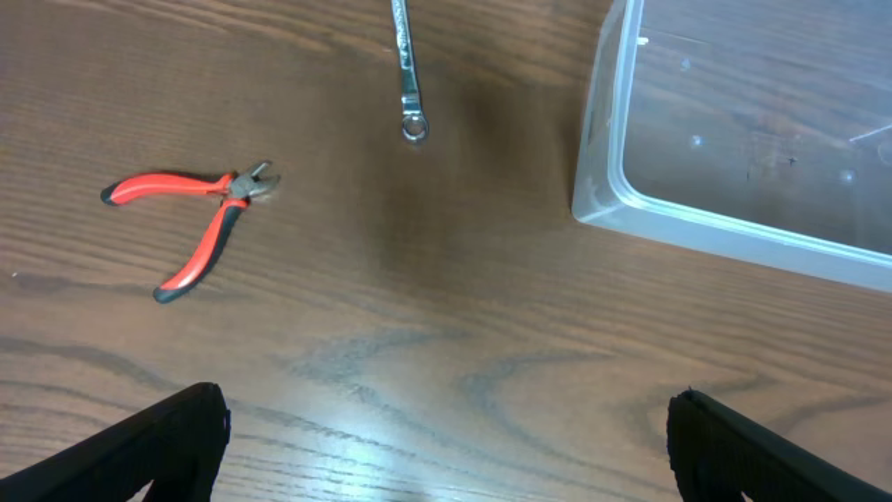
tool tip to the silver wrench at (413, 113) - 10.2 inches
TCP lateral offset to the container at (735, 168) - 8.3 inches right
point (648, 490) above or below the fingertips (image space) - below
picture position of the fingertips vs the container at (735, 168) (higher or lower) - lower
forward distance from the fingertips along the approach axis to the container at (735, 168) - 10.0 inches
